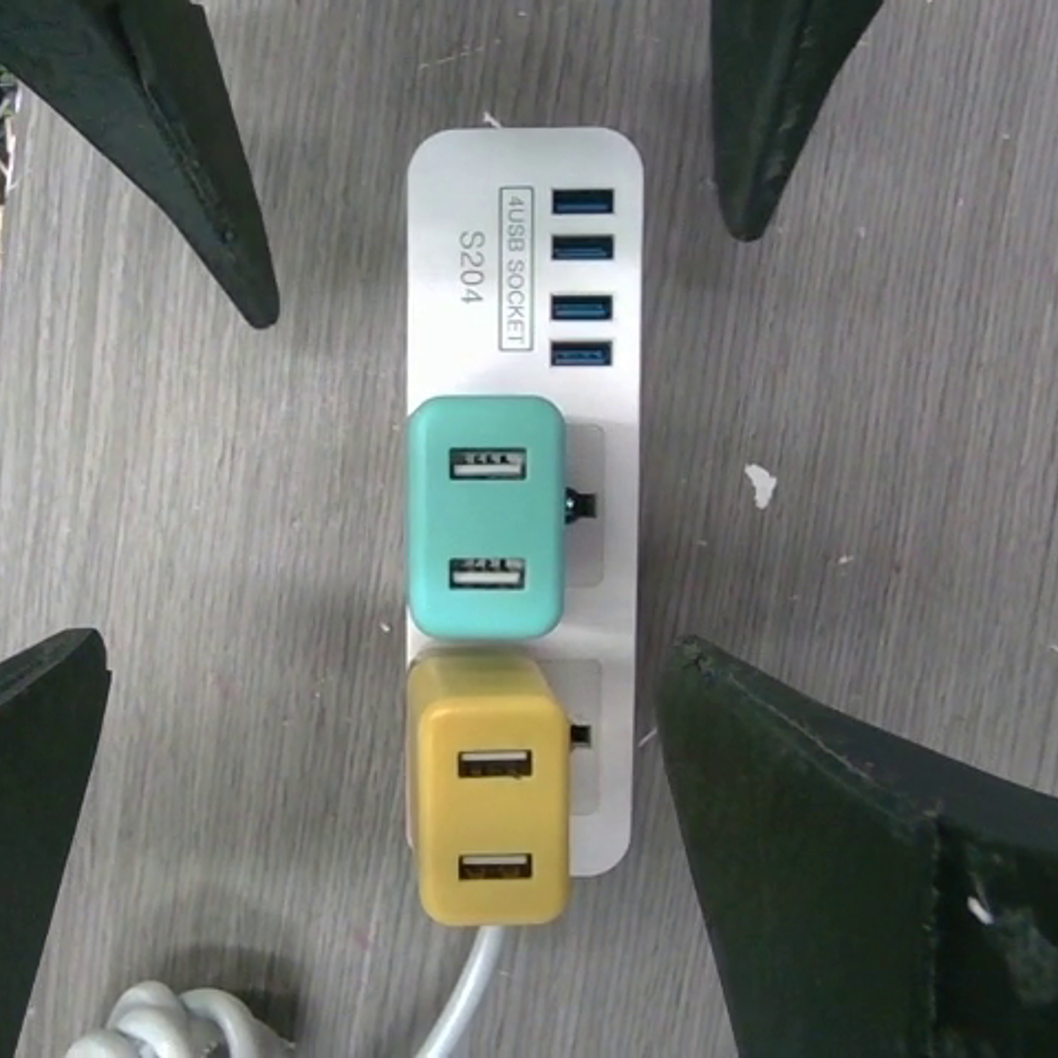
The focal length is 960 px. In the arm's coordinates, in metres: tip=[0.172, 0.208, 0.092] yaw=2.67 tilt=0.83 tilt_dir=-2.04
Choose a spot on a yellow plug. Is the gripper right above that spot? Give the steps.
Yellow plug: pixel (490, 728)
Going straight down, the gripper lands at: (379, 598)
Gap right in the picture: about 0.019 m
Gap up in the picture: about -0.013 m
Picture right, in the arm's axes = (cos(yaw), sin(yaw)) = (cos(2.67), sin(2.67)) = (-0.891, 0.454)
Picture up, in the arm's axes = (-sin(yaw), cos(yaw)) = (-0.454, -0.891)
Move = gap right * picture right + gap up * picture up = 0.019 * (-0.891, 0.454) + (-0.013) * (-0.454, -0.891) = (-0.011, 0.020) m
New position = tip + move = (0.172, 0.208) + (-0.011, 0.020) = (0.161, 0.228) m
Length of the move = sqrt((-0.011)^2 + 0.020^2) = 0.023 m
Lined up (within 0.02 m)? 0.023 >= 0.02, so no
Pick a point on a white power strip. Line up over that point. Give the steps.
White power strip: pixel (523, 192)
Going straight down, the gripper lands at: (379, 598)
Gap right in the picture: about 0.030 m
Gap up in the picture: about 0.087 m
Picture right, in the arm's axes = (cos(yaw), sin(yaw)) = (cos(2.67), sin(2.67)) = (-0.891, 0.454)
Picture up, in the arm's axes = (-sin(yaw), cos(yaw)) = (-0.454, -0.891)
Move = gap right * picture right + gap up * picture up = 0.030 * (-0.891, 0.454) + 0.087 * (-0.454, -0.891) = (-0.066, -0.064) m
New position = tip + move = (0.172, 0.208) + (-0.066, -0.064) = (0.106, 0.144) m
Length of the move = sqrt((-0.066)^2 + (-0.064)^2) = 0.092 m
Lined up already (within 0.02 m)? 0.092 >= 0.02, so no
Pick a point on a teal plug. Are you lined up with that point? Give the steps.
Teal plug: pixel (483, 439)
Going straight down, the gripper lands at: (379, 598)
Gap right in the picture: about 0.017 m
Gap up in the picture: about 0.035 m
Picture right, in the arm's axes = (cos(yaw), sin(yaw)) = (cos(2.67), sin(2.67)) = (-0.891, 0.454)
Picture up, in the arm's axes = (-sin(yaw), cos(yaw)) = (-0.454, -0.891)
Move = gap right * picture right + gap up * picture up = 0.017 * (-0.891, 0.454) + 0.035 * (-0.454, -0.891) = (-0.031, -0.023) m
New position = tip + move = (0.172, 0.208) + (-0.031, -0.023) = (0.141, 0.185) m
Length of the move = sqrt((-0.031)^2 + (-0.023)^2) = 0.039 m
Lined up (within 0.02 m)? 0.039 >= 0.02, so no
